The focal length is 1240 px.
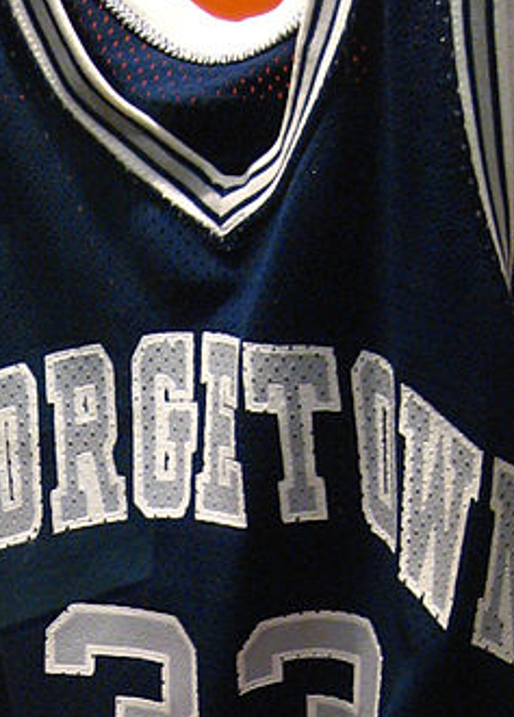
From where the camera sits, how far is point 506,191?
70cm

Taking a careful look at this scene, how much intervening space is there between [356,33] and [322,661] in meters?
0.38

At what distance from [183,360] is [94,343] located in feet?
0.21

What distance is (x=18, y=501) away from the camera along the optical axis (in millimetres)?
806

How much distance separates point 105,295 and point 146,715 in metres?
0.28

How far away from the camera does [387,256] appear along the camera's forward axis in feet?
2.39

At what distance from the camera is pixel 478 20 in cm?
68

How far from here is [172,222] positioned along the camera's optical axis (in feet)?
2.54

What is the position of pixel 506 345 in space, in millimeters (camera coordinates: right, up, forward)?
(137, 6, 696)

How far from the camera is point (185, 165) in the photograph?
78 centimetres

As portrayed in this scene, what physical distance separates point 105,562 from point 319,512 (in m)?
0.15

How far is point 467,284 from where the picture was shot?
70 centimetres

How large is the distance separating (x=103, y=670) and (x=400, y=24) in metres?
0.44

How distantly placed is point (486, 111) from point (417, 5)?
0.22 ft

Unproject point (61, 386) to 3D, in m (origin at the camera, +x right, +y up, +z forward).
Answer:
(-0.13, -0.02, 0.80)

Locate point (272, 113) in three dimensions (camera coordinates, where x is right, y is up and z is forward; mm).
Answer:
(8, 147, 764)

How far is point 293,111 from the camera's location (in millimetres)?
733

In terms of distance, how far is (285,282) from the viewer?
0.74 m
